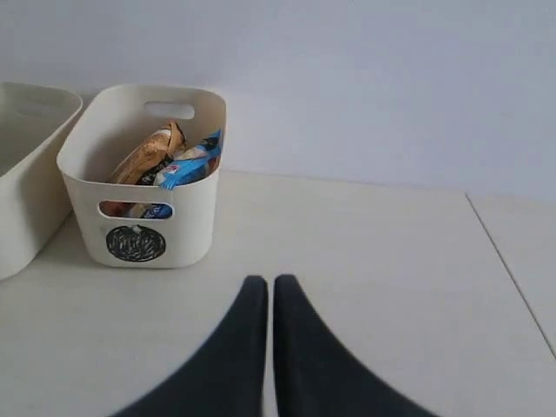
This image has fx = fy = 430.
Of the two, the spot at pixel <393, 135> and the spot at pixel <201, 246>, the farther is the spot at pixel <393, 135>.
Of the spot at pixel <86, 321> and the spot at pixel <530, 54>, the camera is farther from the spot at pixel <530, 54>.
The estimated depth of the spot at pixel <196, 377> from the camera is 7 cm.
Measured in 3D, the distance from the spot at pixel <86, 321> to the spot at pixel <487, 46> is 60 cm.
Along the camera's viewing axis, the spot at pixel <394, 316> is 52 cm out.
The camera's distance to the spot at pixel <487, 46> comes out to 57 cm.
